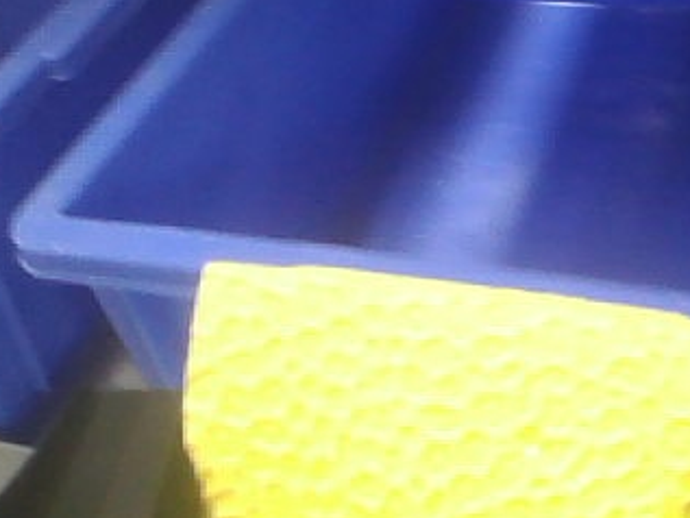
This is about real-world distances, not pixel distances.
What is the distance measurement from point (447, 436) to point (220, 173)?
1.405 feet

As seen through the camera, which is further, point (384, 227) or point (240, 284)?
point (384, 227)

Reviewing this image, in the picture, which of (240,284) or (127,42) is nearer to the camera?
(240,284)

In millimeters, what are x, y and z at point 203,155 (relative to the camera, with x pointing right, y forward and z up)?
(-66, 511, 49)

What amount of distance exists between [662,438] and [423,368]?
0.025 meters

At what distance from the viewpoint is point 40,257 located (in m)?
0.425

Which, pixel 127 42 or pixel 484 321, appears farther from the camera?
pixel 127 42

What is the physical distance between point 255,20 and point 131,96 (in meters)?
0.094

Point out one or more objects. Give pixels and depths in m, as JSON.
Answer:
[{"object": "yellow foam block", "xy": [456, 440], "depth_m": 0.108}]

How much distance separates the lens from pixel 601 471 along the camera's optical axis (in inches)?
4.18

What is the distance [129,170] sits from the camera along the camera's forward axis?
46.3cm

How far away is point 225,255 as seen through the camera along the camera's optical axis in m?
0.390

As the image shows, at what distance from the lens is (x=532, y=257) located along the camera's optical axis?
0.589 metres

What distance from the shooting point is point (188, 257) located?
398 mm

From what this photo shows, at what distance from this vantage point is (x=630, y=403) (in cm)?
10.6

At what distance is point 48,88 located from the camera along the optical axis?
20.30 inches

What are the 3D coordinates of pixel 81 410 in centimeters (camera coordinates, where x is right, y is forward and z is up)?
(-2.6, 11.4, -1.5)
